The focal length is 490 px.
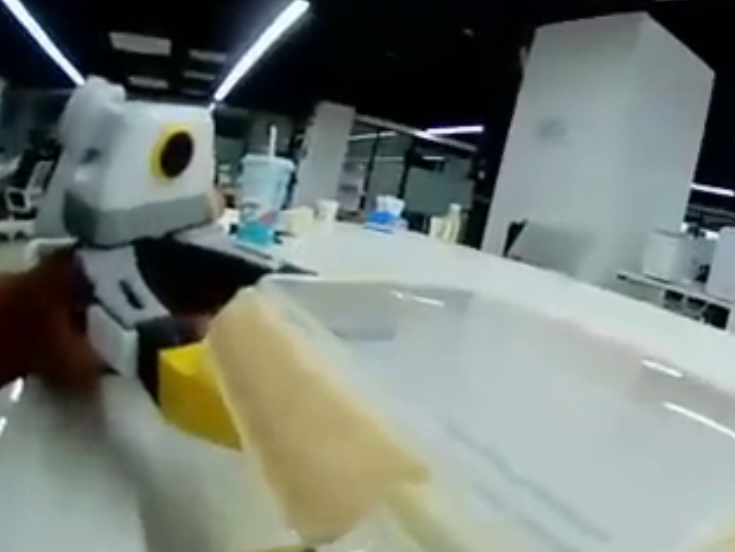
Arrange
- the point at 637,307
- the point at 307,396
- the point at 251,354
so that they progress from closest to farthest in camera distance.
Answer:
the point at 307,396 → the point at 251,354 → the point at 637,307

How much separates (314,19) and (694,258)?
167.39 inches

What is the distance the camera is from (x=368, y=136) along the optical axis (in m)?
6.458

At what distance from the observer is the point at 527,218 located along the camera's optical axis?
329.8 cm

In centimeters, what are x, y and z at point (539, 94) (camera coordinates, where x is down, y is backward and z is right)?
(-139.2, -336.5, 118.5)

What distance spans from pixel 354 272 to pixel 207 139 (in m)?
0.532

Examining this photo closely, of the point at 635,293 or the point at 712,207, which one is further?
the point at 712,207

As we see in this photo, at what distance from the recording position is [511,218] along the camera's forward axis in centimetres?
344.7

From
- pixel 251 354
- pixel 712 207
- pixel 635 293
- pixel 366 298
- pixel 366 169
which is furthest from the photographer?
pixel 366 169

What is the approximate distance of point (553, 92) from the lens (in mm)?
3251

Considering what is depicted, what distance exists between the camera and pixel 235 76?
241.23 inches

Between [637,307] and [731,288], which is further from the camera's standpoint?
[731,288]

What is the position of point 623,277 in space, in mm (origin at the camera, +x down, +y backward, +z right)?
(-18, -2648, 1507)

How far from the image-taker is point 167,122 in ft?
0.722

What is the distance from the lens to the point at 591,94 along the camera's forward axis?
2951mm

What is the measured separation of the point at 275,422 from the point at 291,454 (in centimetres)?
1.1

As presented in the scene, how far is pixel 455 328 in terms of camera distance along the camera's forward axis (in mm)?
237

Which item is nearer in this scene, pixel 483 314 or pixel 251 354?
pixel 251 354

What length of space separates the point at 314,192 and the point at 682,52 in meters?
4.781

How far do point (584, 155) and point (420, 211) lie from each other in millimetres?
2941

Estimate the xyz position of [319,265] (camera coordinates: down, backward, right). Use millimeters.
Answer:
(-17, -779, -76)

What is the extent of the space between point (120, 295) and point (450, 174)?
5.493m

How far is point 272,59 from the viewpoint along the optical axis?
235.76 inches
